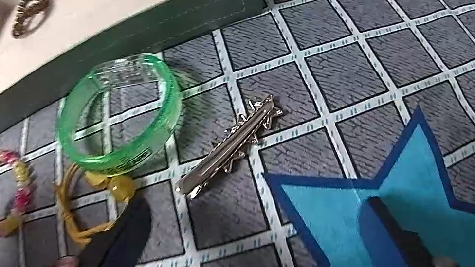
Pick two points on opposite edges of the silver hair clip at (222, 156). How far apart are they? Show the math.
True size ≈ 6.3 cm
Edges: (186, 196), (275, 100)
Size in pixels = √((275 - 186)² + (196 - 100)²) = 131 px
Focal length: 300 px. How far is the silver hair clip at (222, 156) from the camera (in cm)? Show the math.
Depth = focal length · true size / size in pixels = 300 · 6.3 / 131 = 14.4 cm
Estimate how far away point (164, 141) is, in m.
0.14
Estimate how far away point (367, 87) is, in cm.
14.8
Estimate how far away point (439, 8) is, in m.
0.17
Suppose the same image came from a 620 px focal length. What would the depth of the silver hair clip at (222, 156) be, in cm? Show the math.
Depth = focal length · true size / size in pixels = 620 · 6.3 / 131 = 29.8 cm
